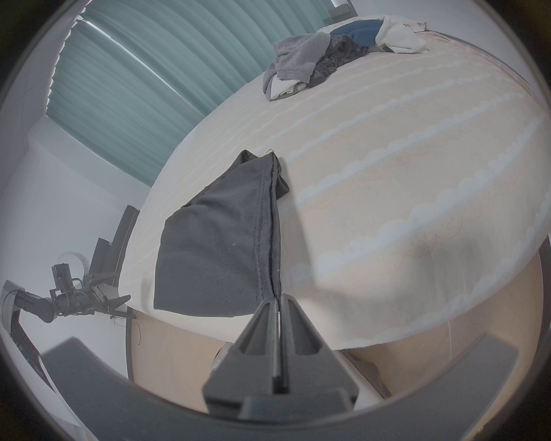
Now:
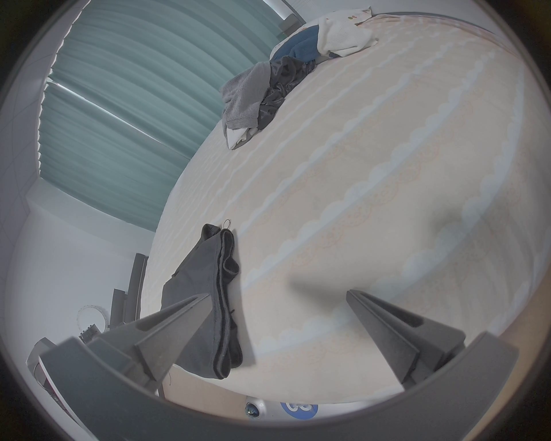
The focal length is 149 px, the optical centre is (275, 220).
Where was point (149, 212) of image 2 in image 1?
[150, 164]
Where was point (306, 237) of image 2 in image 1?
[375, 160]
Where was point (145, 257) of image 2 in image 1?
[136, 210]
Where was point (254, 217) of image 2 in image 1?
[309, 146]
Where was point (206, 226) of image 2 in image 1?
[244, 152]
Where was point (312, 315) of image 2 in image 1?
[388, 221]
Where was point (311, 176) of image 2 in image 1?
[374, 121]
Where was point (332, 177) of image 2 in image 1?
[395, 124]
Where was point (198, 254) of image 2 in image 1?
[231, 176]
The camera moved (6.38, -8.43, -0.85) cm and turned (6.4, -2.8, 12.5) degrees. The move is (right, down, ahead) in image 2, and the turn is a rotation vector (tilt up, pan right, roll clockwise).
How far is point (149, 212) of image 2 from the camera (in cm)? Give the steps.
Same point in image 1: (150, 164)
Lens distortion: too large to triangulate
Estimated depth ≈ 188.0 cm
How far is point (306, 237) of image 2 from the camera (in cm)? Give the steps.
Same point in image 1: (375, 160)
Lens distortion: too large to triangulate
Estimated depth ≈ 13.8 cm
